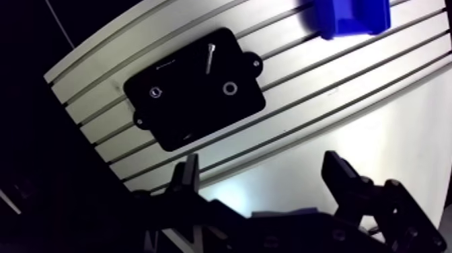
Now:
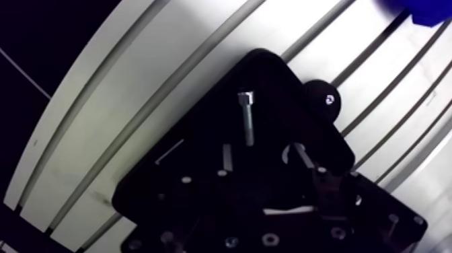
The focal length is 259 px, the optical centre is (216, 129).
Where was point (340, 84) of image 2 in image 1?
[265, 59]
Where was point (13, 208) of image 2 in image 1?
[48, 82]
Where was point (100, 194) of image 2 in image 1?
[116, 82]
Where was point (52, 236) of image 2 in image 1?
[66, 108]
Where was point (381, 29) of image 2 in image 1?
[300, 37]
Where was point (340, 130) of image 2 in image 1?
[260, 86]
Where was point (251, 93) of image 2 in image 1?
[214, 45]
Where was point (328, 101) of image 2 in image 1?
[255, 64]
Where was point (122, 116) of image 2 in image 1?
[148, 40]
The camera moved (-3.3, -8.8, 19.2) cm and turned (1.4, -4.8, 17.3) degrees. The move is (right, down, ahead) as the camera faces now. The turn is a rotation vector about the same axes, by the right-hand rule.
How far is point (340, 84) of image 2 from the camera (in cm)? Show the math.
In image 1: (265, 59)
Lens distortion: too large to triangulate
Depth by eye ≈ 21.1 cm
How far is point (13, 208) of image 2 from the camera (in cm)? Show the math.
In image 1: (48, 82)
Lens distortion: too large to triangulate
Depth by eye ≈ 24.4 cm
